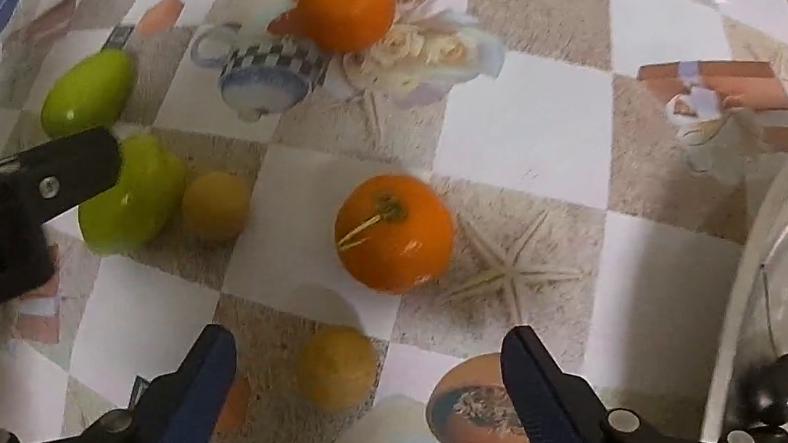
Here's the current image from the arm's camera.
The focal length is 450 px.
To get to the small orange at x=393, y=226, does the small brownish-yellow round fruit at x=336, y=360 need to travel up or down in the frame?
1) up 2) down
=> 1)
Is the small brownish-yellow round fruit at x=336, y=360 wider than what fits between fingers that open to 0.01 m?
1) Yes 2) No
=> 1)
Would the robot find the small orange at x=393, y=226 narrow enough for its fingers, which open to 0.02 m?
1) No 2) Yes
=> 1)
